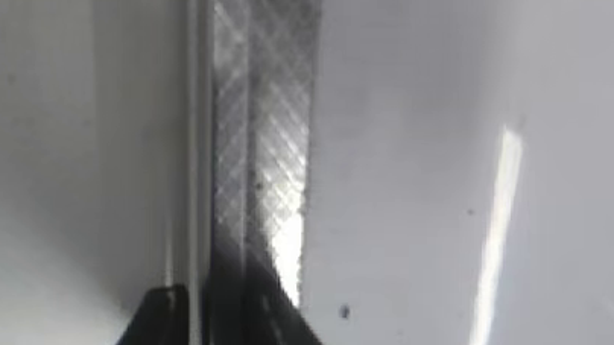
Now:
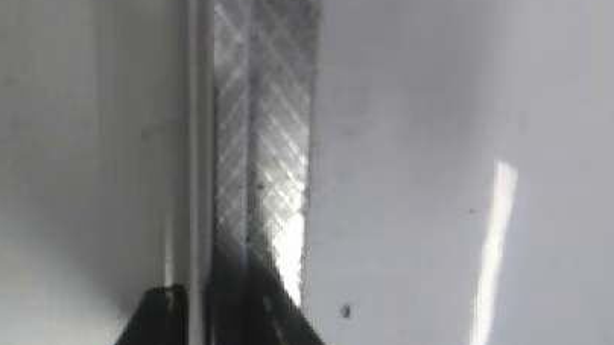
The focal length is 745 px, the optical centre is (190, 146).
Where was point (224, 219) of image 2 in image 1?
[222, 219]
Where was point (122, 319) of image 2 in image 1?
[123, 319]
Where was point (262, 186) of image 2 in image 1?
[261, 186]
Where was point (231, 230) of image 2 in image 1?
[230, 230]
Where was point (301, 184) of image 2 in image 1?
[300, 184]
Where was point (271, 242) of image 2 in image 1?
[269, 242]
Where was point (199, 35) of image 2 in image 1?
[200, 34]
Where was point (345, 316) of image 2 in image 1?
[344, 317]
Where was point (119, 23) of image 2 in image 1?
[120, 22]
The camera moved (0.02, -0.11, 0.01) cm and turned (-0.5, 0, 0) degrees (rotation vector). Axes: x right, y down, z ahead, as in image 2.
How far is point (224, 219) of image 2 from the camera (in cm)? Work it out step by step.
Same point in image 1: (222, 219)
Lens distortion: small
With the camera's turn undone = (222, 219) rotated by (0.5, 0, 0) degrees = (222, 212)
Disparity in y = 212 − 219 = -7 px, too small to triangulate
Depth by eye ≈ 11.2 cm
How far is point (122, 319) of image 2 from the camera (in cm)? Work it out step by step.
Same point in image 1: (123, 319)
Lens distortion: small
With the camera's turn undone = (123, 319) rotated by (0.5, 0, 0) degrees = (123, 312)
Disparity in y = 312 − 319 = -7 px, too small to triangulate
Depth by eye ≈ 12.7 cm
